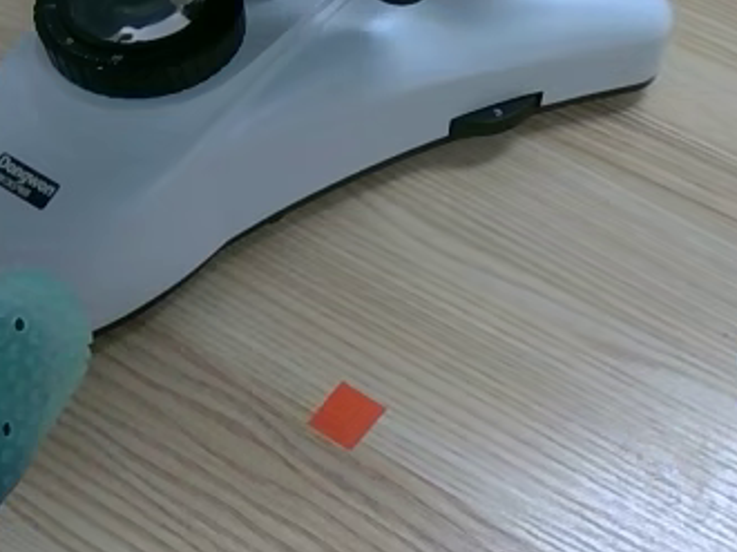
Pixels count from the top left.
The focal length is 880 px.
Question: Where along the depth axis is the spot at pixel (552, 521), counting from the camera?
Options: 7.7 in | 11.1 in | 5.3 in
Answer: 11.1 in

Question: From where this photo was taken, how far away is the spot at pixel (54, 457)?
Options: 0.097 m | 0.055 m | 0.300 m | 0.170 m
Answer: 0.300 m

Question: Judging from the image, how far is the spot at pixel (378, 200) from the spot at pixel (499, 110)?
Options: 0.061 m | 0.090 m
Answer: 0.061 m

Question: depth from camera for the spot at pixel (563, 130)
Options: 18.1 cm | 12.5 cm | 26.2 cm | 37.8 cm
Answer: 37.8 cm

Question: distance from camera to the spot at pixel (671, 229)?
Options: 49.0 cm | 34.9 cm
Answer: 34.9 cm

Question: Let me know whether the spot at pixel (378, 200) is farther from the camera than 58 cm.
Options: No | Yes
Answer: No

